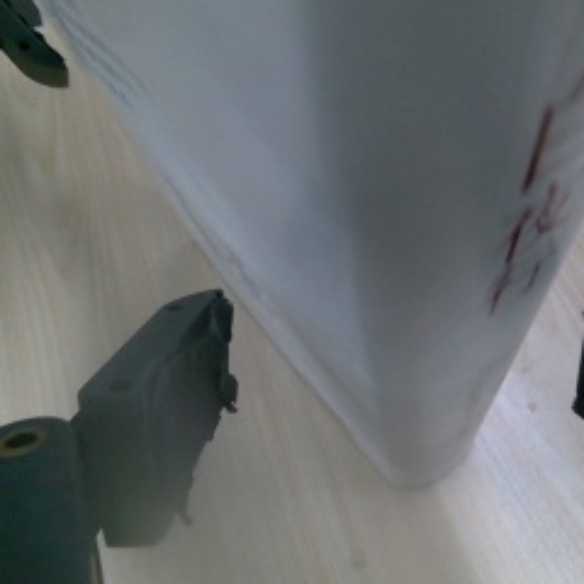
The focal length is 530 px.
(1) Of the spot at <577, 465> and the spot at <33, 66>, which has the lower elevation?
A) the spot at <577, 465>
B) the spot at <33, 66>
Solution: A) the spot at <577, 465>
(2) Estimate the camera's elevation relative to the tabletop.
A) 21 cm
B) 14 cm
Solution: A) 21 cm
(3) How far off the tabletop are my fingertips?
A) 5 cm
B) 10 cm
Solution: B) 10 cm
